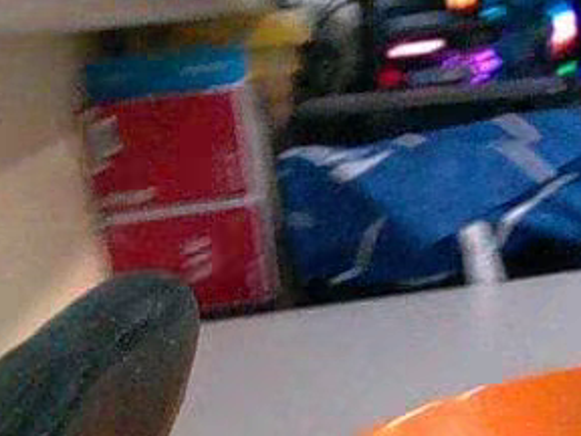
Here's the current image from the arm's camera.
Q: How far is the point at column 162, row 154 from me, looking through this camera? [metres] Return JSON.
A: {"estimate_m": 0.797}
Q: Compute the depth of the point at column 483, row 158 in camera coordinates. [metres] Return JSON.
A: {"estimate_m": 0.792}
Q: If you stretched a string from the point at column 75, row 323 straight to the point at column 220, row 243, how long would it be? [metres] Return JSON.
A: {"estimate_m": 0.727}
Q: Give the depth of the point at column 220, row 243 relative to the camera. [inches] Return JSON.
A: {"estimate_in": 31.8}
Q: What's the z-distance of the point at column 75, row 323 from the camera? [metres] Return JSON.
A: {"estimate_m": 0.082}
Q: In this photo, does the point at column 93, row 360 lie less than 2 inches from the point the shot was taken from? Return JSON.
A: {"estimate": false}
